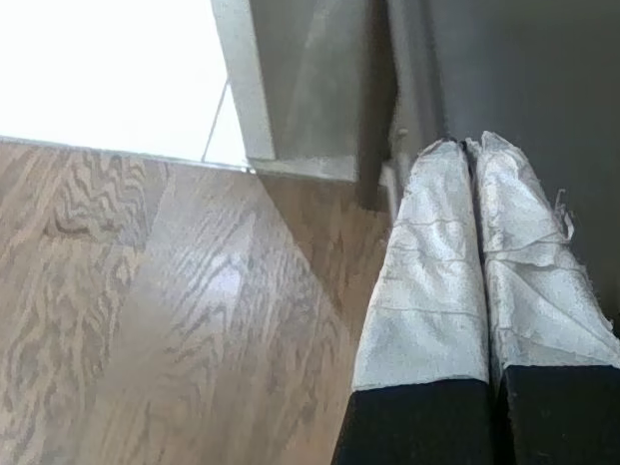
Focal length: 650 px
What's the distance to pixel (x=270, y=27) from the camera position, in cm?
76.9 cm
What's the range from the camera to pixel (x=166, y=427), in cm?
78.3 cm
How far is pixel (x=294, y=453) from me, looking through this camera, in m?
0.764 m
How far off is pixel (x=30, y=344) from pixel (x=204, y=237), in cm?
23.3 cm
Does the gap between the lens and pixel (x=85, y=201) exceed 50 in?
no
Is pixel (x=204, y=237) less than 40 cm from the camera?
no
